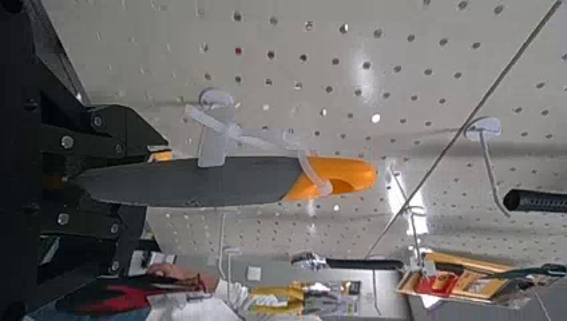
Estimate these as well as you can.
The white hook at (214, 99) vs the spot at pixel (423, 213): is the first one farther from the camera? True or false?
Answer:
false
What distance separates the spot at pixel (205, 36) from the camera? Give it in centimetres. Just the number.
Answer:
24.4
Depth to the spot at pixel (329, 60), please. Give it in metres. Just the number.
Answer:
0.258
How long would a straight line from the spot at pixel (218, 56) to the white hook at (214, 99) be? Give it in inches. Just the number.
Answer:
1.8
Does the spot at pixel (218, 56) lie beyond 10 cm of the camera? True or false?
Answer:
true
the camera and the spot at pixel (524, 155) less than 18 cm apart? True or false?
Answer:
false
